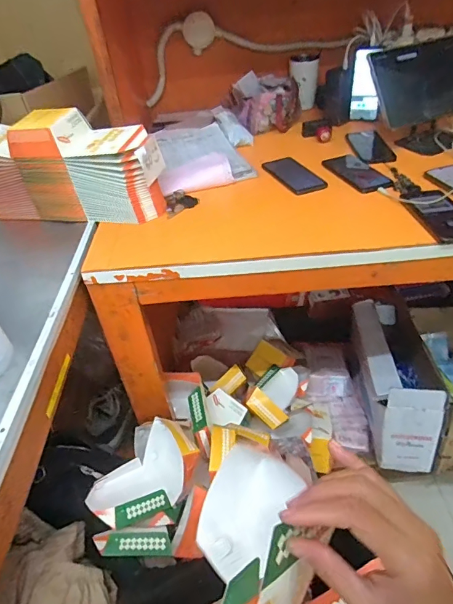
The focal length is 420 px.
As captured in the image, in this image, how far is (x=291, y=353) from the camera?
1.22m

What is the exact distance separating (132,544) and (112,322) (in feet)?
1.19

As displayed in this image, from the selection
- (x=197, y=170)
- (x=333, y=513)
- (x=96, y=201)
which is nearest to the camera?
(x=333, y=513)

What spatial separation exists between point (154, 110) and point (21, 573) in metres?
1.13

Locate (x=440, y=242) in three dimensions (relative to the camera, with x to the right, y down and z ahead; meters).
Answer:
(0.341, -0.095, 0.671)

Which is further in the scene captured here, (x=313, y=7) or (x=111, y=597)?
(x=313, y=7)

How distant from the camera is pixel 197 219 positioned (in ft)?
2.71

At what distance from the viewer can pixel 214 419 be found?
0.98 meters

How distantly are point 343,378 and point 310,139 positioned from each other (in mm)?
673

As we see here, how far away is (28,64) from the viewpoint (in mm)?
873

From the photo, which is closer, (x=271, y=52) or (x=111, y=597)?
(x=111, y=597)

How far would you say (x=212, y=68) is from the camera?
1181 mm

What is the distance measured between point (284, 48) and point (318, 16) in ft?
0.36

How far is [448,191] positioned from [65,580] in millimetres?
900

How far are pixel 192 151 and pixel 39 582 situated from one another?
895 millimetres

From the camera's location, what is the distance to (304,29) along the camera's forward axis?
1.13 metres

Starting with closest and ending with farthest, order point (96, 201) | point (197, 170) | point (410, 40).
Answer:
point (96, 201) → point (197, 170) → point (410, 40)

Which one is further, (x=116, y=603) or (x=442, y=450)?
(x=442, y=450)

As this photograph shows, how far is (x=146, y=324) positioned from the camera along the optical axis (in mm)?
779

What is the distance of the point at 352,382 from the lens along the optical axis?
124.8 cm

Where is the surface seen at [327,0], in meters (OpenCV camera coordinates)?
(0.258, -0.769, 1.075)

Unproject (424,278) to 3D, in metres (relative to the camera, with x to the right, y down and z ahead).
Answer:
(0.331, -0.039, 0.704)

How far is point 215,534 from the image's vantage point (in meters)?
0.41
